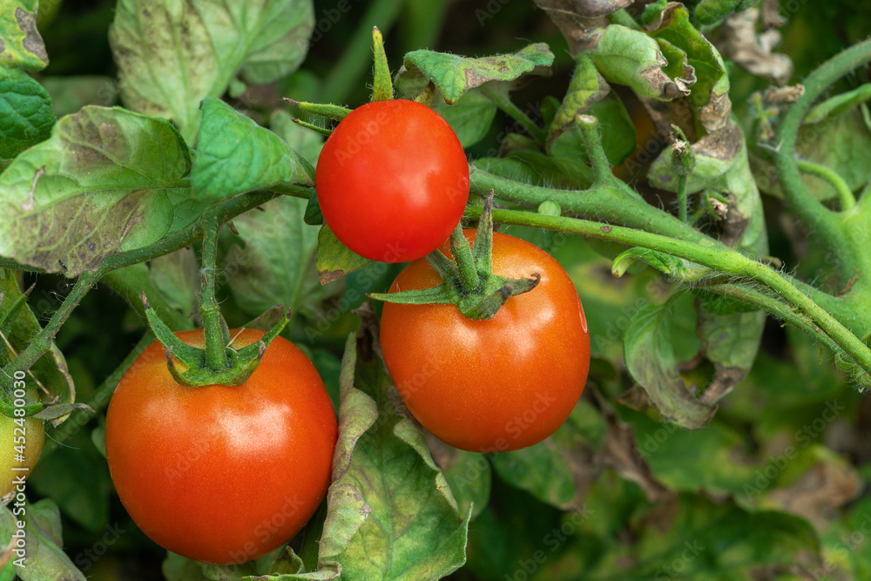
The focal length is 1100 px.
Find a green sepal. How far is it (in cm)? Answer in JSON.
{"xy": [462, 280], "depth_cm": 25.1}
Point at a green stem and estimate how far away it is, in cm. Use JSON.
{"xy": [210, 300], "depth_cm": 24.7}
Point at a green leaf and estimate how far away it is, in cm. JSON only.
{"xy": [476, 69], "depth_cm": 24.3}
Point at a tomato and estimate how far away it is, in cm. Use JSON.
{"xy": [222, 453], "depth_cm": 25.1}
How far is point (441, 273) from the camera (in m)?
0.256
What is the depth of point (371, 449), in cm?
28.7
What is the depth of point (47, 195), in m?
0.234
